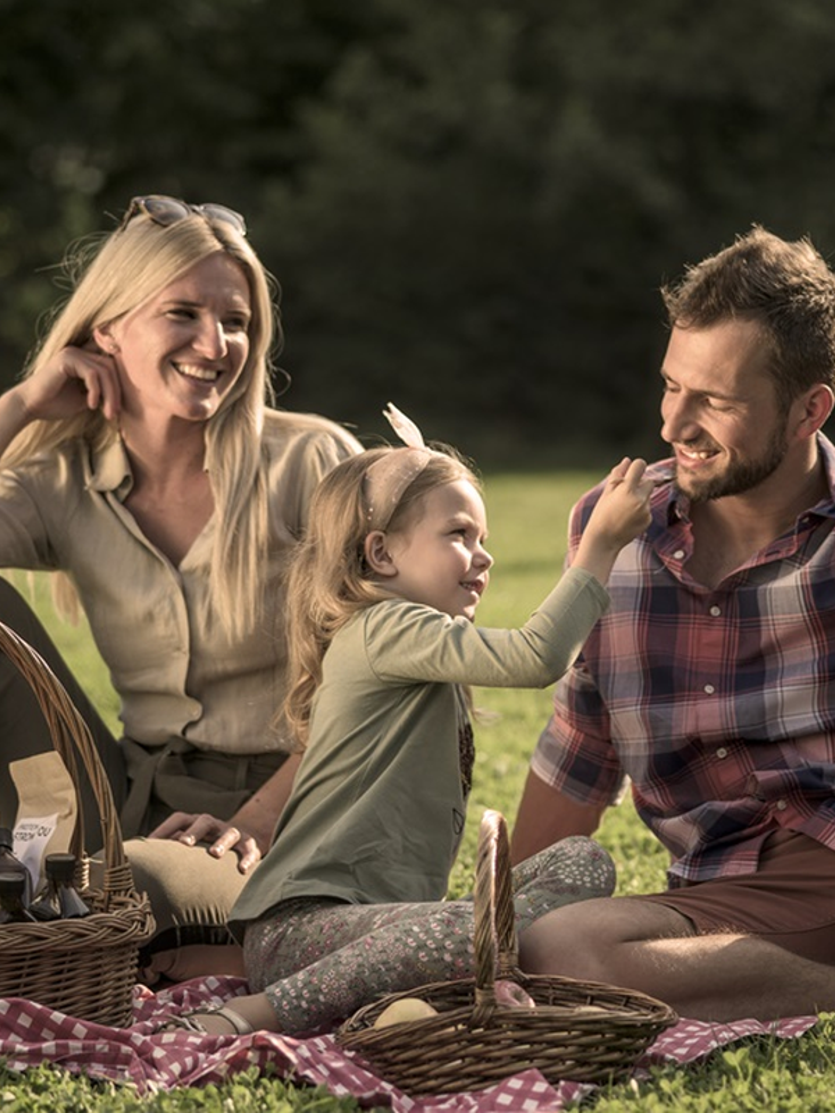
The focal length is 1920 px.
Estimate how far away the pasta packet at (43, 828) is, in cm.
406.2
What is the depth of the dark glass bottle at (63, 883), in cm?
380.1
